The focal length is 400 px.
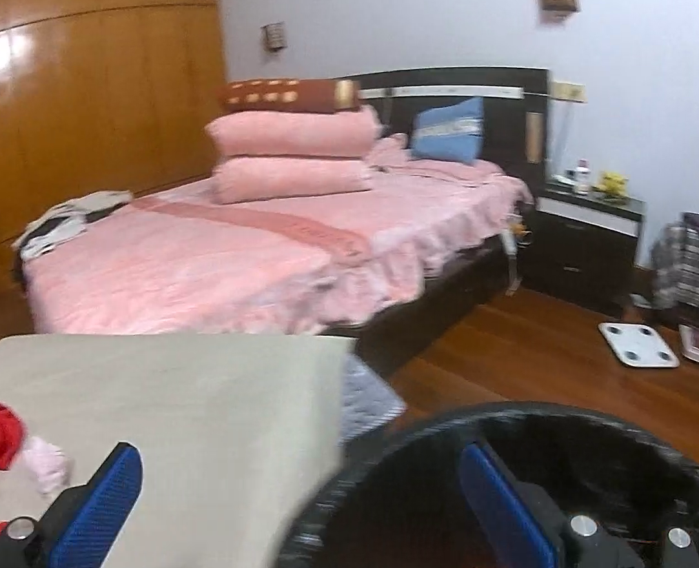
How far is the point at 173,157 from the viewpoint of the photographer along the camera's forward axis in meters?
3.165

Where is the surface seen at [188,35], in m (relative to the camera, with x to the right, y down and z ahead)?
(-1.362, -2.339, 2.912)

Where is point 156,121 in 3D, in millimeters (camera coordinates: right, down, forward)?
(-1608, -1470, 2952)

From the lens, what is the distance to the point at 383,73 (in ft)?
7.393

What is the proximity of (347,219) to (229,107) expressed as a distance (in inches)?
26.73

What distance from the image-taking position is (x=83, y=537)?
0.189ft

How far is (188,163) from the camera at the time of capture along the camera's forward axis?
10.799 feet

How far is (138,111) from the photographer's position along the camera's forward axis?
2.798 m

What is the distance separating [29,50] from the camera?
1.900 m

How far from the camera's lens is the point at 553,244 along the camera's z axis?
1.576 m

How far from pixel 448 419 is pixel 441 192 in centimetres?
129.8

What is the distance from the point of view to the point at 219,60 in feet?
10.578

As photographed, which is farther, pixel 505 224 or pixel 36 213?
pixel 36 213

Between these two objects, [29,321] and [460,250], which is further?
[29,321]

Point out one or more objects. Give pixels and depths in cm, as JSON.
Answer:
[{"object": "white scale", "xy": [636, 344], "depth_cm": 124.3}, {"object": "black bag", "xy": [430, 471], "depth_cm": 28.9}, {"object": "wooden floor", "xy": [545, 368], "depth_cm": 118.7}, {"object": "dark night table", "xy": [584, 238], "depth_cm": 145.9}]

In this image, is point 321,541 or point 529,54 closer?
point 321,541

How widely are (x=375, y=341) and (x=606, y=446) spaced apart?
807 mm

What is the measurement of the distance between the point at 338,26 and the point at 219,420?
2.815 m
